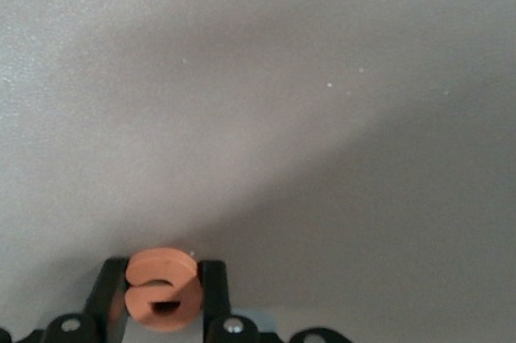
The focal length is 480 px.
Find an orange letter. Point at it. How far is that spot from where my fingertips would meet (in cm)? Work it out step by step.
Where the fingertips would meet: pixel (166, 290), depth ≈ 16.4 cm
Orange letter: pixel (161, 285), depth ≈ 14.3 cm
Forward = object depth - fingertip depth = 14.3 - 16.4 = -2.1 cm
Right of the fingertips ≈ 0.0 cm
Down from the fingertips ≈ -0.9 cm
Distance = sqrt(forward^2 + right^2 + down^2) = sqrt((-2.1)^2 + 0.0^2 + (-0.9)^2) = 2.3 cm
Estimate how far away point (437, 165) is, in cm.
15.0
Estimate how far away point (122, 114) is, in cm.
14.9
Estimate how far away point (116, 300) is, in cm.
14.2
